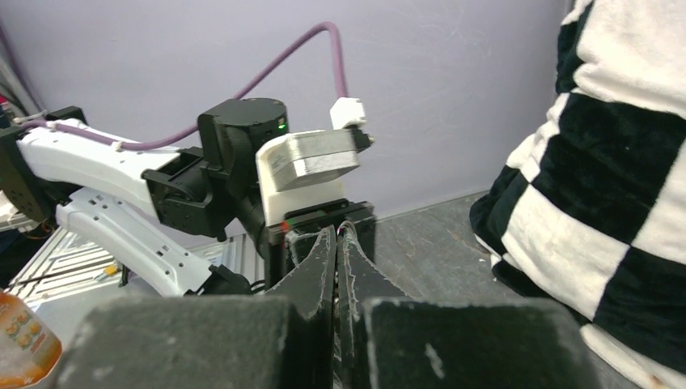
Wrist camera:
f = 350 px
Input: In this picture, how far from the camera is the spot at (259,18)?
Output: I'd estimate 59.8 cm.
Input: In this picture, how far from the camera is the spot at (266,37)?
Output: I'd estimate 61.5 cm.
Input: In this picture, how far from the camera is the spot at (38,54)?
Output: I'd estimate 55.9 cm.
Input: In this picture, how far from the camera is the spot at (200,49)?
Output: I'd estimate 60.3 cm.
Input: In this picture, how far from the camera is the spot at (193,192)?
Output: I'd estimate 30.7 cm.
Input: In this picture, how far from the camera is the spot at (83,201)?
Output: I'd estimate 42.7 cm.
